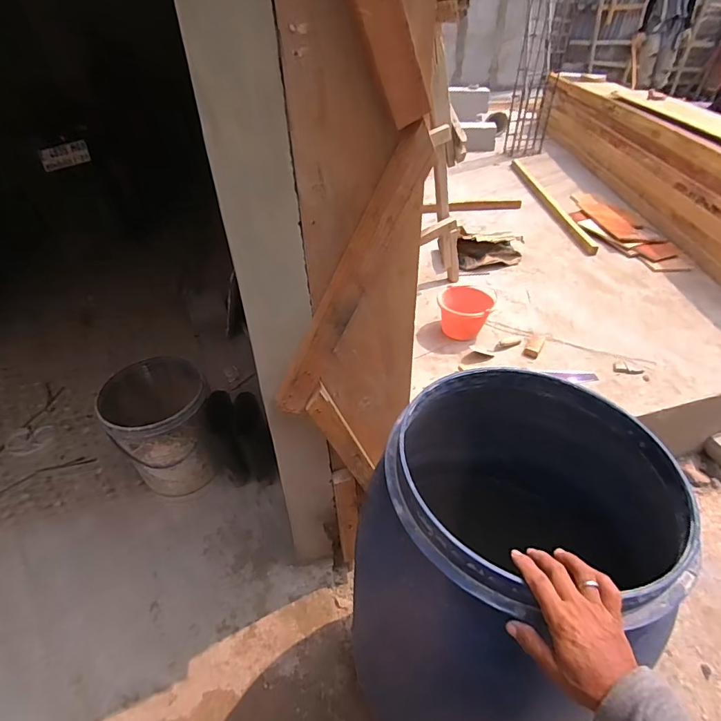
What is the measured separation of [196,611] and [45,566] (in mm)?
509

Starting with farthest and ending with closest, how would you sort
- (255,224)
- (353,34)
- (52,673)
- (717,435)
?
1. (717,435)
2. (52,673)
3. (255,224)
4. (353,34)

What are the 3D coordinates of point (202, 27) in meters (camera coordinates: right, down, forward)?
(-0.189, -0.397, 0.519)

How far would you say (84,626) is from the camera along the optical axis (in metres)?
1.275

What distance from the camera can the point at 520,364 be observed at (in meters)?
1.822

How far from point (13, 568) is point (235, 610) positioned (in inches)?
28.18

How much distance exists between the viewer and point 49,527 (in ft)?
4.713

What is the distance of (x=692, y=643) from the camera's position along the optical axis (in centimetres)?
134.9

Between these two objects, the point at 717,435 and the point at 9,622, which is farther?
the point at 717,435

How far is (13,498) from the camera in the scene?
1.497 meters

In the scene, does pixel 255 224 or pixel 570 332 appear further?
pixel 570 332

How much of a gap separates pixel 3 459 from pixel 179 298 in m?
1.039

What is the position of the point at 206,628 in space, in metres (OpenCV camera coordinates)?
(-0.455, 0.795, 1.287)

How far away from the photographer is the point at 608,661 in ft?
1.368

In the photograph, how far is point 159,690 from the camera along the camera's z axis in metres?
1.196

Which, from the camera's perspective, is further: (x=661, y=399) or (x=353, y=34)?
(x=661, y=399)

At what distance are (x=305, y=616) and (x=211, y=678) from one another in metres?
0.296

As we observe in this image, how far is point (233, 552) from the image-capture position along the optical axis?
4.662ft

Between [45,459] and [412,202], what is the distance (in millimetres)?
1646

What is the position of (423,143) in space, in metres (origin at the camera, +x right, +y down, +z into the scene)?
(0.092, -0.321, 0.642)

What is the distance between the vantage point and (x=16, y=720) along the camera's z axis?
1.134 meters

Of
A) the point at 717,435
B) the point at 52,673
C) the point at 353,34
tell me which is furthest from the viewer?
the point at 717,435

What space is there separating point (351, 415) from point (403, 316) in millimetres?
291
